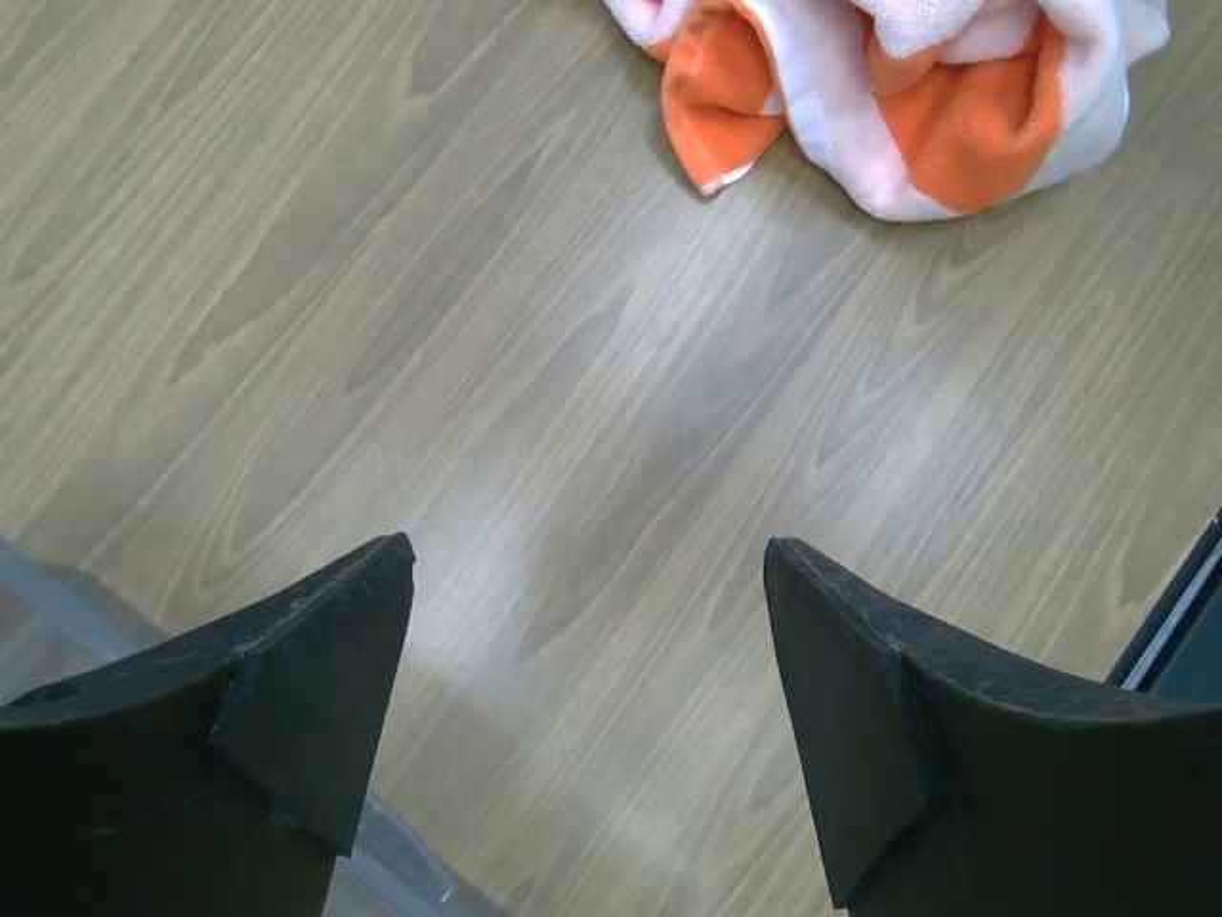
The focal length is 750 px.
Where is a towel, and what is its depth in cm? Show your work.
Pixel: (944, 109)
Endpoints: (663, 110), (1127, 110)
Size in the image = 1127 - 663 = 464 px
Physical size ≈ 21.0 cm
Distance = focal length * physical size / size in the image = 750 * 21.0 / 464 = 33.9 cm
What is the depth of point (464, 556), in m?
0.369
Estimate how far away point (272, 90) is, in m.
0.380
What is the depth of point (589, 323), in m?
0.379
